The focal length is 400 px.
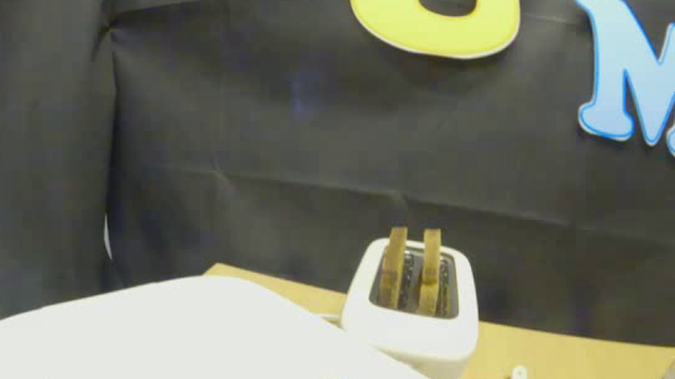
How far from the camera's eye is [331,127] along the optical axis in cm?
62.2

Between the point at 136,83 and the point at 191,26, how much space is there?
7.12 inches

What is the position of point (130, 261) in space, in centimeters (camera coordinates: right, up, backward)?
(-48.7, -19.3, -83.0)

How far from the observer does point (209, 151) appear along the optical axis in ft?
2.280

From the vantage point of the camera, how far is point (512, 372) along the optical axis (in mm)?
451

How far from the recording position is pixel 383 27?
0.543 metres

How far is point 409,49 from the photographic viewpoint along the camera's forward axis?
21.65 inches

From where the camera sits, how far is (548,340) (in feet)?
1.748

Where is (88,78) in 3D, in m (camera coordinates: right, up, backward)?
(-0.505, 0.288, -0.688)

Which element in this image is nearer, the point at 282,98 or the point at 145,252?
the point at 282,98

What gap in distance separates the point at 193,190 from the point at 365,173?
338mm

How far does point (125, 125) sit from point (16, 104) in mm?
239

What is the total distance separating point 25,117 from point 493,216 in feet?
2.777

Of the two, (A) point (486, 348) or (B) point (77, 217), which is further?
(B) point (77, 217)

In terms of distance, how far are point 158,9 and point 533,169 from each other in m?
0.722

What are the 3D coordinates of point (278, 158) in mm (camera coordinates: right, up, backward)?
(-98, 60, -665)

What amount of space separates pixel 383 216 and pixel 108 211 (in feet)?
2.058

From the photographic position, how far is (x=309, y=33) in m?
0.583

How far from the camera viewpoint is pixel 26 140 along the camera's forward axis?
1.876 feet

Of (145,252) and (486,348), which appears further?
(145,252)

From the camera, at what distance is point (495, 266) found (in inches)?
24.00
